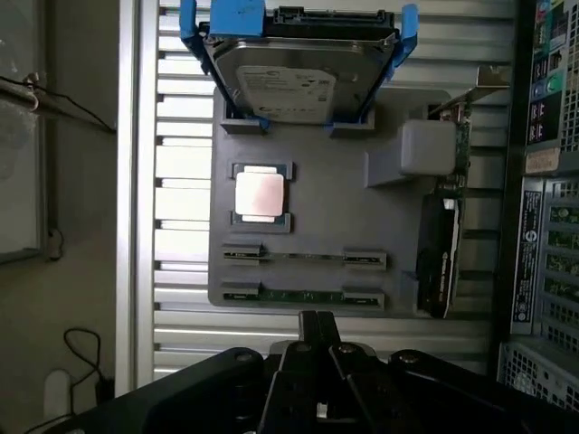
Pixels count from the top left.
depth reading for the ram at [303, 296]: 33 centimetres
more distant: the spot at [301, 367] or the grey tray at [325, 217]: the grey tray at [325, 217]
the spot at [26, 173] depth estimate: 107 centimetres
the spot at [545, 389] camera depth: 28 centimetres
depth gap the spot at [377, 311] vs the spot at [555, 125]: 6 centimetres
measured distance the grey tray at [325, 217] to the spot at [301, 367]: 24 centimetres
